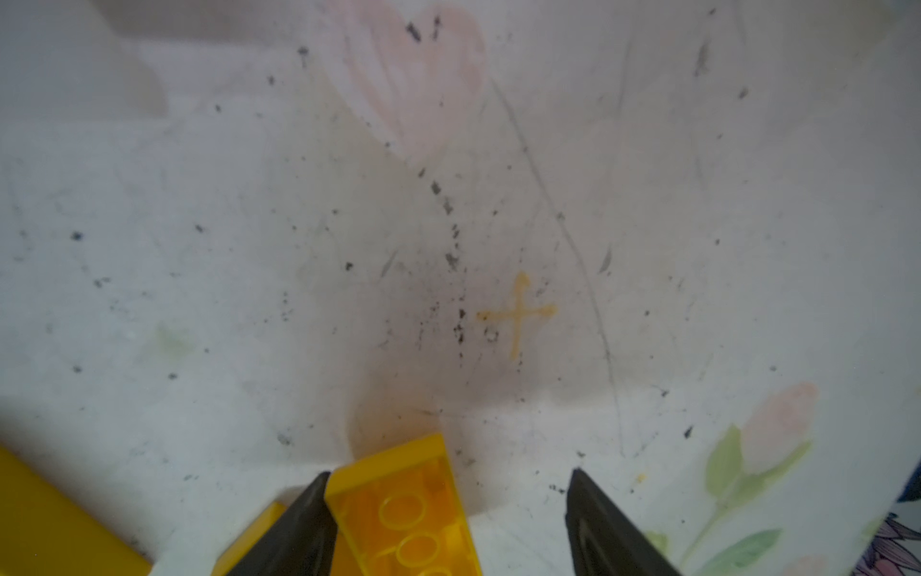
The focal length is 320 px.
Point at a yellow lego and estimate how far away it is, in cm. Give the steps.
Pixel: (391, 497)
Edges: (344, 538), (461, 504)
Apparent size = √((461 - 344)² + (538 - 504)²) = 122 px
Real size ≈ 3.1 cm
Distance = focal length × real size / apparent size = 320 × 3.1 / 122 = 8.1 cm
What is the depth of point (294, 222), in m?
0.086
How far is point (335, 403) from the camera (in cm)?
10.4
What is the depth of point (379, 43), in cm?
7.6
